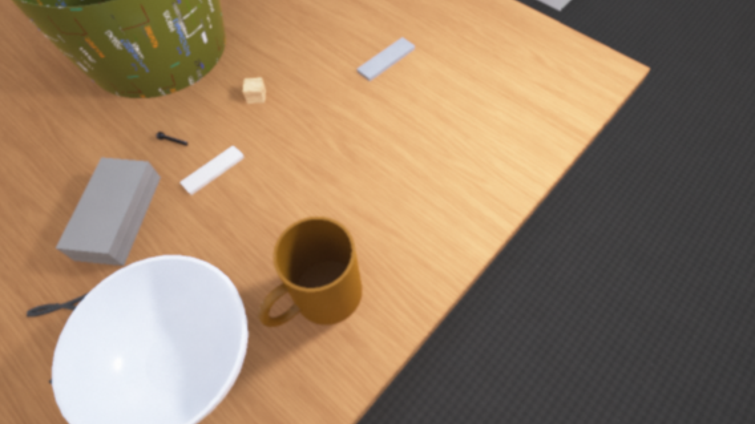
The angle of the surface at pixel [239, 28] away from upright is 90 deg.
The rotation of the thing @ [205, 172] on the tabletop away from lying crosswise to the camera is 44 deg.
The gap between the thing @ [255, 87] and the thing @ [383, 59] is 5.3in.
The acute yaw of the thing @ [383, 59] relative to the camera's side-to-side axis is 44 deg.
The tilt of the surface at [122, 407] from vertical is 42 deg.
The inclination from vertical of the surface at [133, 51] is 6 deg.
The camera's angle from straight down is 29 deg.
